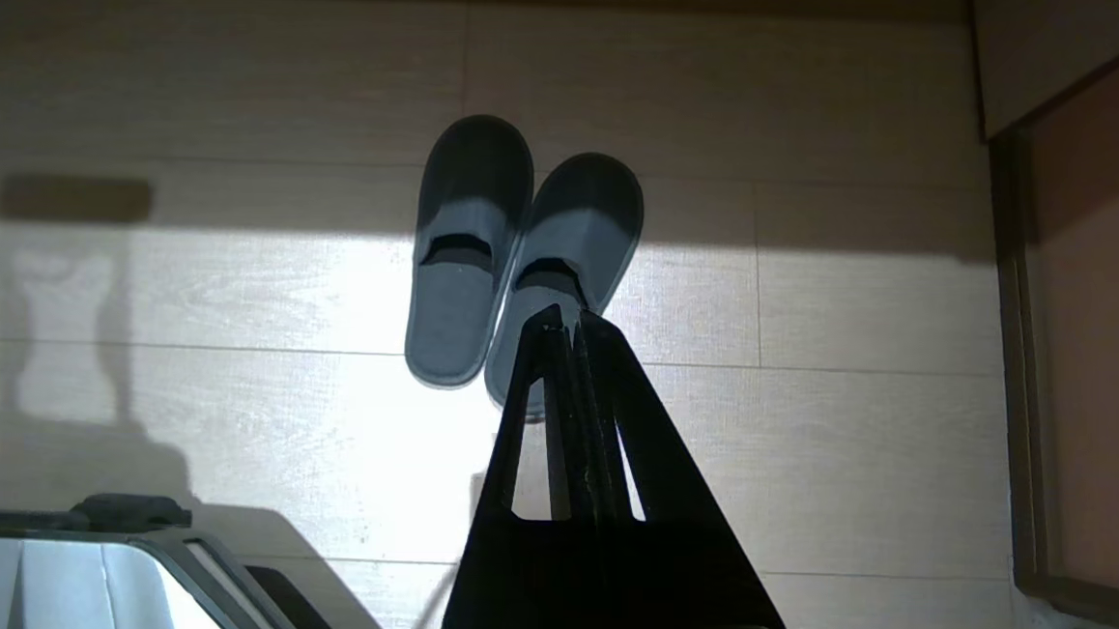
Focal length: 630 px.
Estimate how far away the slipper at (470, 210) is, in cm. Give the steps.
Real span ≈ 27.3 cm
Edges: (427, 383), (494, 117)
Span in the image = sqrt((494 - 427)^2 + (383 - 117)^2) = 274 px
Distance from the camera = focal length * real span / span in the image = 630 * 27.3 / 274 = 62.8 cm
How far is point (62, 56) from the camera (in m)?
0.655
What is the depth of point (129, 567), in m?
0.349
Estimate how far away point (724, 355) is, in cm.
62.5
